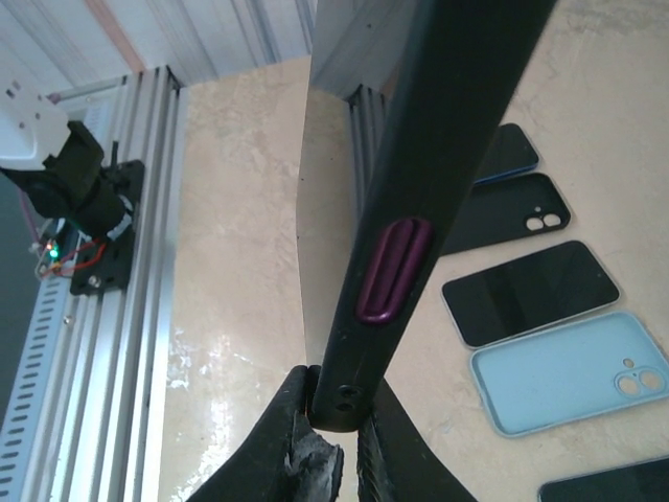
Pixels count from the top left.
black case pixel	[500, 217]
